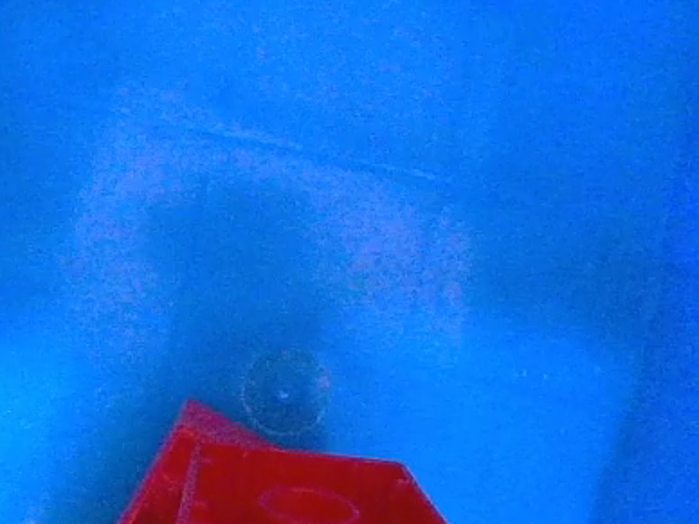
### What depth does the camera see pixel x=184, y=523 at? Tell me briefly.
71 mm, roughly.

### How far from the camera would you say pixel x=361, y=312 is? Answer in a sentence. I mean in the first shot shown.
Its depth is about 128 mm.

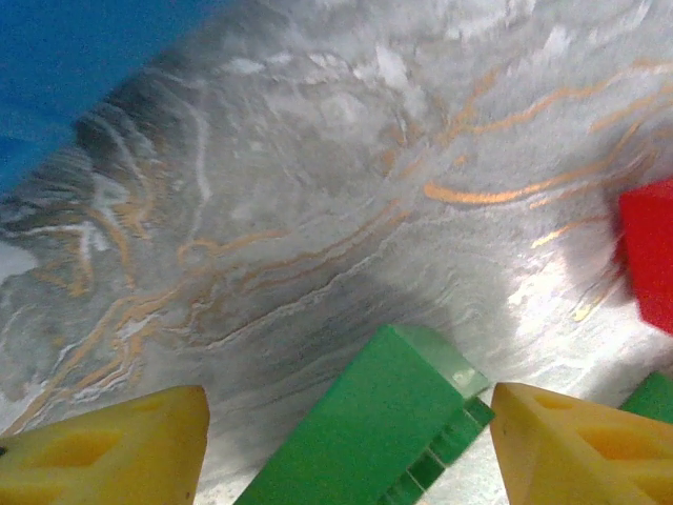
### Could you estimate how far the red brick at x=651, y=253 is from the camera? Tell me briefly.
Close to 86 mm.

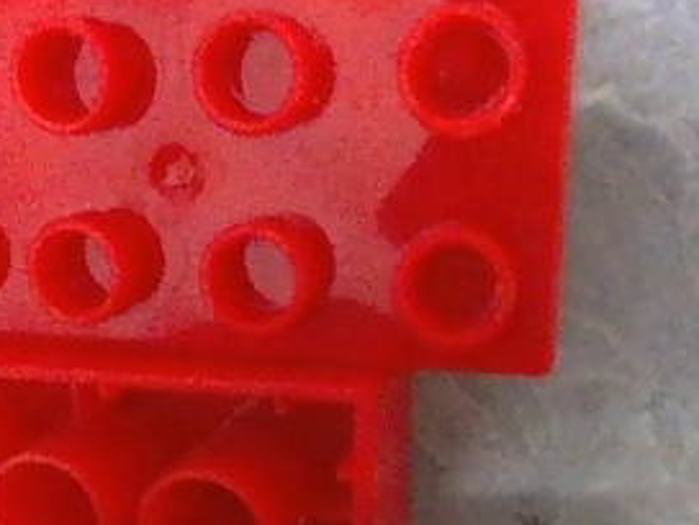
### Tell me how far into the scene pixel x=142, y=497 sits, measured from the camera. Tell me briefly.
Close to 83 mm.

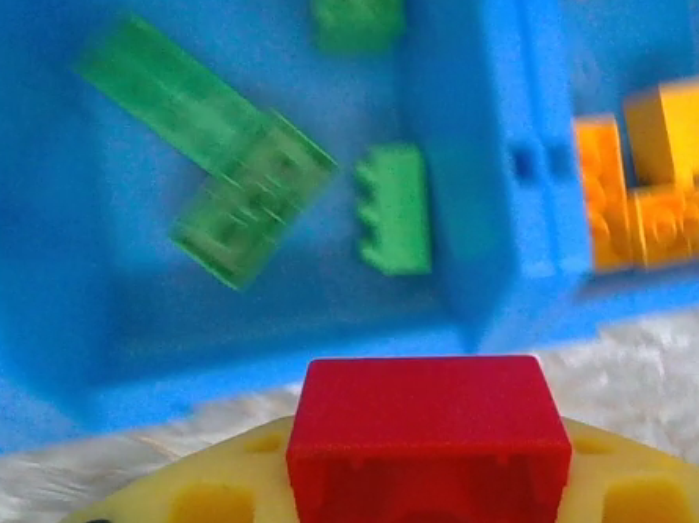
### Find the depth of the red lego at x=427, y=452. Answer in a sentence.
It's 63 mm away.

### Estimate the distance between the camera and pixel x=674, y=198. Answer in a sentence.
The camera is 255 mm from pixel x=674, y=198.

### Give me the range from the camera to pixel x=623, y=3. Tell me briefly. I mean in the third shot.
Roughly 93 mm from the viewpoint.

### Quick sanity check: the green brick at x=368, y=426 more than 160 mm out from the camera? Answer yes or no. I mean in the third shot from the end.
No

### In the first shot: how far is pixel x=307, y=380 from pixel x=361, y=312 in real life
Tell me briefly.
approx 16 mm

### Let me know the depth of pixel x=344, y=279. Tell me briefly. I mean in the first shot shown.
127 mm.

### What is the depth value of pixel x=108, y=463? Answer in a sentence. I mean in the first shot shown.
Its depth is about 121 mm.

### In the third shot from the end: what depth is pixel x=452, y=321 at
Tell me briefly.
101 mm from the camera.

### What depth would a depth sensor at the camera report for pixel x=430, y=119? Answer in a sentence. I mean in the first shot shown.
It's roughly 129 mm from the lens.

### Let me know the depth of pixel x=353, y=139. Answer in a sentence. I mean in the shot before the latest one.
It's 82 mm away.

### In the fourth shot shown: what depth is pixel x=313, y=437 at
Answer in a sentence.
I'd say 64 mm.

